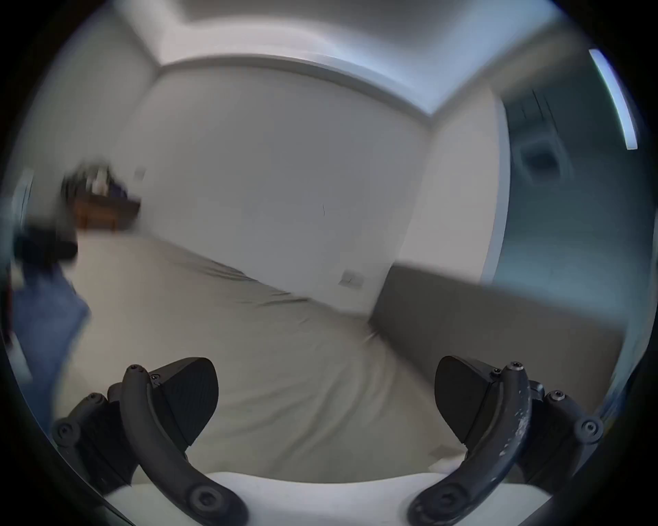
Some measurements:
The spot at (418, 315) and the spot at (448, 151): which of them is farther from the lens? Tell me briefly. The spot at (448, 151).
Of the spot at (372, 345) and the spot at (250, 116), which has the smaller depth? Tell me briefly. Pretty sure it's the spot at (372, 345).
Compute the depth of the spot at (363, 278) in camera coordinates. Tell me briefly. Its depth is about 1.48 metres.
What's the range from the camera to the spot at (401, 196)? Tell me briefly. Estimated at 1.45 metres.
